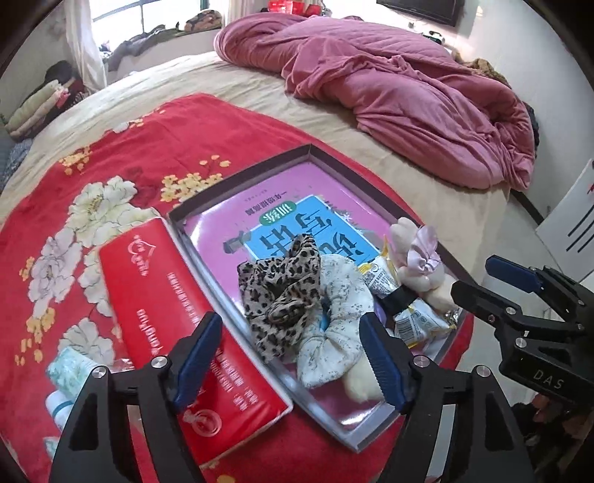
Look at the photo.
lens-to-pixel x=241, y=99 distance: 49.8 cm.
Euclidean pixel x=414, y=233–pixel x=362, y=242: 7.7 cm.
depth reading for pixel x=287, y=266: 18.5 cm.
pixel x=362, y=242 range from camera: 26.1 cm.
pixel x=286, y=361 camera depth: 18.4 cm.
